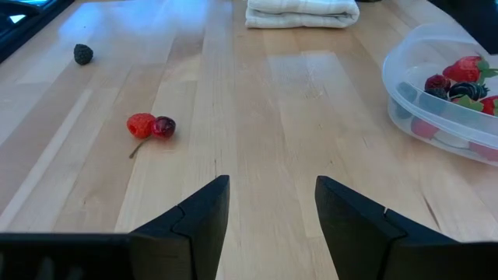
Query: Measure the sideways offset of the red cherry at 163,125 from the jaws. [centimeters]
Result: Left 9.3 centimeters
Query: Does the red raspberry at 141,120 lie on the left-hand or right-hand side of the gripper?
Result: Left
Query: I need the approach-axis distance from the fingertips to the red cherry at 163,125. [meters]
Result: ~0.131 meters
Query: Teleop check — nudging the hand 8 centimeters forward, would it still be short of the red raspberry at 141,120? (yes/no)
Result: Yes
